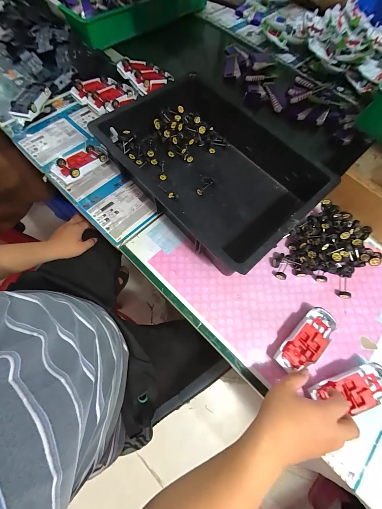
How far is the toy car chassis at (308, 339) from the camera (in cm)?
38.8
